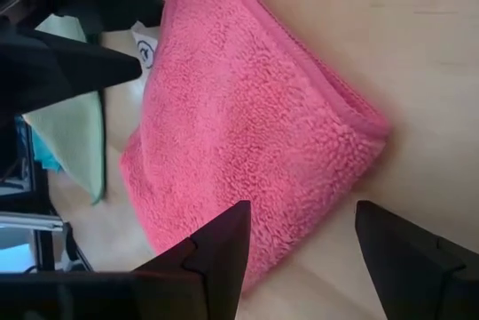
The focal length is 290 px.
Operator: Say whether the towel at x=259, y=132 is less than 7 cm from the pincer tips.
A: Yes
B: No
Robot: A
